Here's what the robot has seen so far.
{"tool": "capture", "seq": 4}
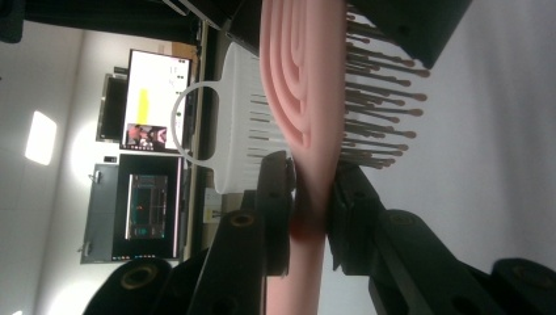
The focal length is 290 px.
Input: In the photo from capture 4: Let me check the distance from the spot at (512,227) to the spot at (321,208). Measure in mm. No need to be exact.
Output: 90
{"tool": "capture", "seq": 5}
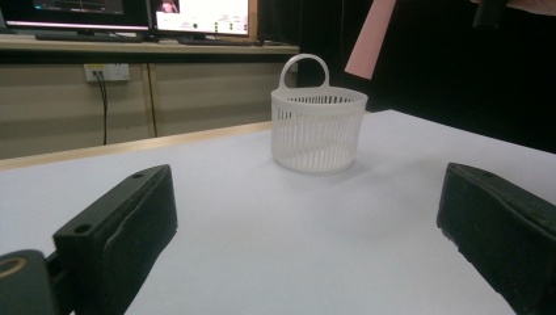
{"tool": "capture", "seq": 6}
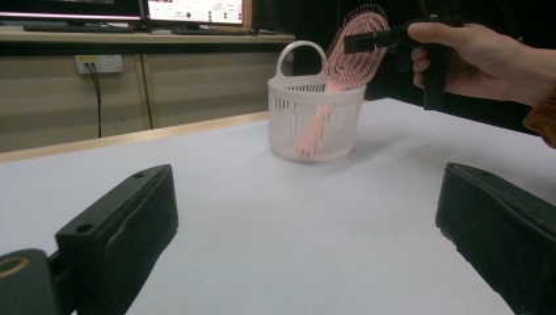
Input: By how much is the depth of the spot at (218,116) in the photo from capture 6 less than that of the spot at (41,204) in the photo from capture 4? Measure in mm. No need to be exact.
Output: 1774
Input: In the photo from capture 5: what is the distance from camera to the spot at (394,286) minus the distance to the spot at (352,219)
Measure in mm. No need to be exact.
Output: -74
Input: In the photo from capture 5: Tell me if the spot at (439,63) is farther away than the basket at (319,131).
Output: yes
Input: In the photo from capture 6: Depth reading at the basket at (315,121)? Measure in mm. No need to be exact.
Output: 338
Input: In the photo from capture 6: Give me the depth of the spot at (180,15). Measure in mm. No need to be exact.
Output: 1632
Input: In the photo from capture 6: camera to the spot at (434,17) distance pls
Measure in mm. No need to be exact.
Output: 333
